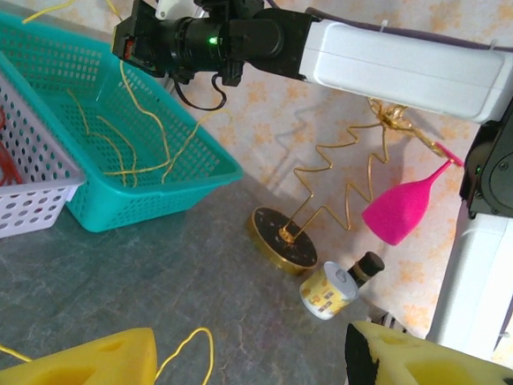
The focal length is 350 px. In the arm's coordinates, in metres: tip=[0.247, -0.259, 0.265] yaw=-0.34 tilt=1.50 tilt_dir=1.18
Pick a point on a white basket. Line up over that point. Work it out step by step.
White basket: pixel (29, 207)
Spot straight below the gripper: below the picture
Error right in the picture ~ -0.130 m
Error up in the picture ~ 0.223 m
Picture right, in the arm's axes = (cos(yaw), sin(yaw)) = (cos(-0.34), sin(-0.34)) = (0.943, -0.333)
Picture up, in the arm's axes = (-sin(yaw), cos(yaw)) = (0.333, 0.943)
Move = error right * picture right + error up * picture up = -0.130 * (0.943, -0.333) + 0.223 * (0.333, 0.943) = (-0.048, 0.254) m
Target = tip + move = (0.247, -0.259) + (-0.048, 0.254) = (0.199, -0.005) m
Length of the move = sqrt((-0.048)**2 + 0.254**2) = 0.258 m
Lined up before moving (within 0.02 m)? 0.258 >= 0.02, so no
